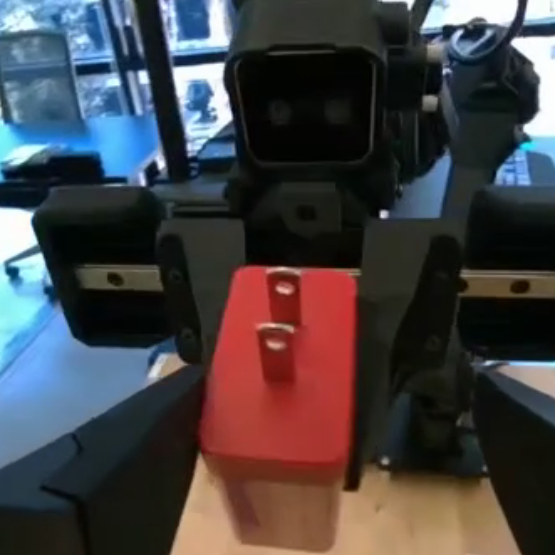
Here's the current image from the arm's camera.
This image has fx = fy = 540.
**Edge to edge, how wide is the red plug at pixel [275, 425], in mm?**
Something like 27 mm.

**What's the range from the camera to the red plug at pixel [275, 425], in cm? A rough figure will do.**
Approximately 10 cm.

